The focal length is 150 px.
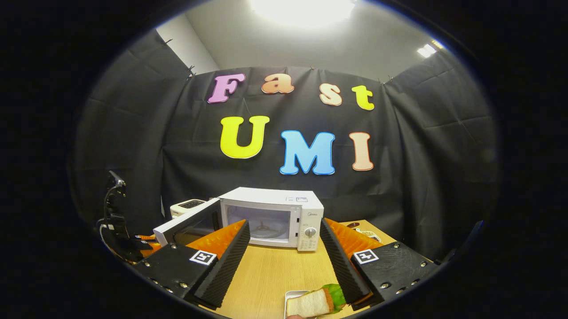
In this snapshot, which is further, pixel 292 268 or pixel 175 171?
pixel 175 171

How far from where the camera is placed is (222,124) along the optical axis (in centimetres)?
86.1

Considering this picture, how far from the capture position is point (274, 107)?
894 mm

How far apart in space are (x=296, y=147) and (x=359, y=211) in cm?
64.4

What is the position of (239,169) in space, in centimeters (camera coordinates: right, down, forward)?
(-27.8, 4.5, 84.2)

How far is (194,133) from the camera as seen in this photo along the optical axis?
0.843 metres

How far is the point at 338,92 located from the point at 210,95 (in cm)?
98.2

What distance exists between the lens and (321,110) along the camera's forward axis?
0.907 meters

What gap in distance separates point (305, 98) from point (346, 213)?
3.084 ft

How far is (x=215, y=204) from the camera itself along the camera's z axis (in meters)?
0.439

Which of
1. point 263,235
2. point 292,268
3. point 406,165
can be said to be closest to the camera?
point 292,268

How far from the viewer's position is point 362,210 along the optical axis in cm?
81.9

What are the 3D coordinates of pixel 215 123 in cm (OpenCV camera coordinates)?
(-47.3, -30.3, 86.0)

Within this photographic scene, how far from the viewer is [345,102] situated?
922 mm

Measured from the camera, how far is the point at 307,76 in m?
0.943

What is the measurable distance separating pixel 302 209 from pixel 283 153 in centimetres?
47.7

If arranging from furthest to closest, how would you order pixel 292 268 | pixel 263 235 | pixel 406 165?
pixel 406 165 > pixel 263 235 > pixel 292 268

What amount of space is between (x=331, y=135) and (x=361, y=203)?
1.846ft

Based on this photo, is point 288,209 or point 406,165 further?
point 406,165

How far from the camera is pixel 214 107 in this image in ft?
2.861

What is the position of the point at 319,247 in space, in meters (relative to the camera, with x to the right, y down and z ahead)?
(0.148, 0.414, 0.500)

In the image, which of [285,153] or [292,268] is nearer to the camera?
[292,268]

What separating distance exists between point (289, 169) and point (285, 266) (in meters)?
0.608
